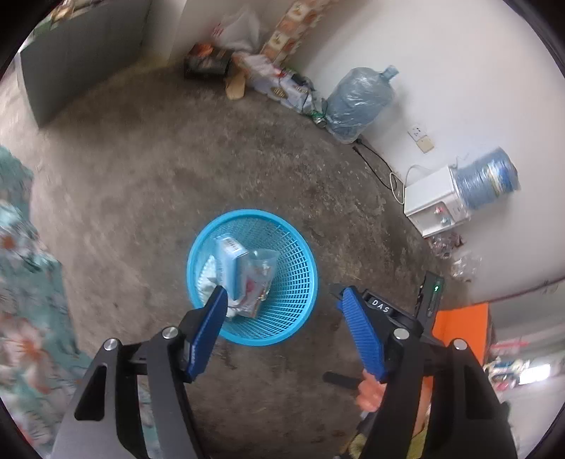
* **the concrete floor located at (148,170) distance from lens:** 0.578m.
